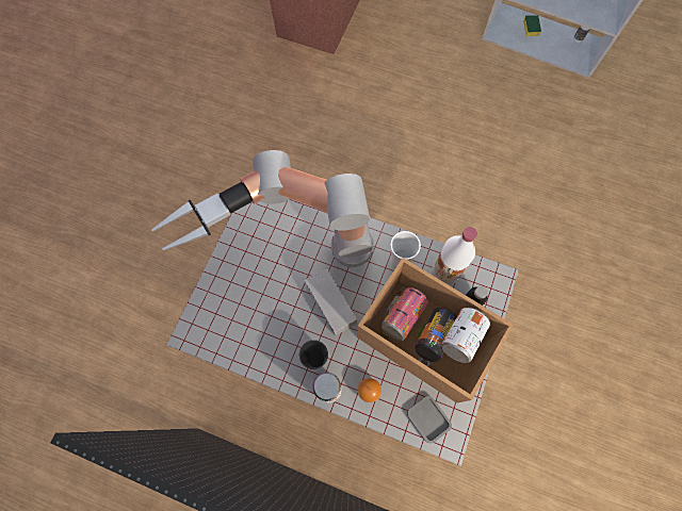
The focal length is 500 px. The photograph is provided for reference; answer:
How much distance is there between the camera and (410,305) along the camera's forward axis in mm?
1215

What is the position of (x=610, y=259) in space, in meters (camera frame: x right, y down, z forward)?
(1.126, 0.016, 2.104)

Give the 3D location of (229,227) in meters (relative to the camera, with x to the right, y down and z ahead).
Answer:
(-0.317, -0.080, 1.433)

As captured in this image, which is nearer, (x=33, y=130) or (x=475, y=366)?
(x=475, y=366)

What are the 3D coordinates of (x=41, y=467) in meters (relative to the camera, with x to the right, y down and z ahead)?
(-1.125, 0.798, 1.886)

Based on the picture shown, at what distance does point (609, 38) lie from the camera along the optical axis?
2.26 m

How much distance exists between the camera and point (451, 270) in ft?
4.07

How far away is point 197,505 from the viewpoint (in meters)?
0.94

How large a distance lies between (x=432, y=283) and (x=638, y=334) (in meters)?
1.26

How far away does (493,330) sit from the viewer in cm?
124.8

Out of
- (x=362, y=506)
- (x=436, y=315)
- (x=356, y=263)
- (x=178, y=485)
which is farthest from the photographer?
(x=362, y=506)

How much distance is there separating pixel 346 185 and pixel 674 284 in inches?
66.84

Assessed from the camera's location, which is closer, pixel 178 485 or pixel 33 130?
pixel 178 485

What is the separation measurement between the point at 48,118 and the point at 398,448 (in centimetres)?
216.0

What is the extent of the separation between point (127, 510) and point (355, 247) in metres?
1.38

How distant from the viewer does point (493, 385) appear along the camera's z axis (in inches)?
76.79

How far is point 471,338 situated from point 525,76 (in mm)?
1748

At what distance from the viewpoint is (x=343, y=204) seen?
1.06 metres

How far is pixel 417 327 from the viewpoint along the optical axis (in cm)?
132.9

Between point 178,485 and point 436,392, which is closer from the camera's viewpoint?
point 178,485

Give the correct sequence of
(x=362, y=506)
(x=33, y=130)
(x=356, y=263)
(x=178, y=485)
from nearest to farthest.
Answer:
(x=178, y=485), (x=356, y=263), (x=362, y=506), (x=33, y=130)

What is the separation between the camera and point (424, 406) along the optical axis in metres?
1.26

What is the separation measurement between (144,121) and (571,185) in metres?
1.97
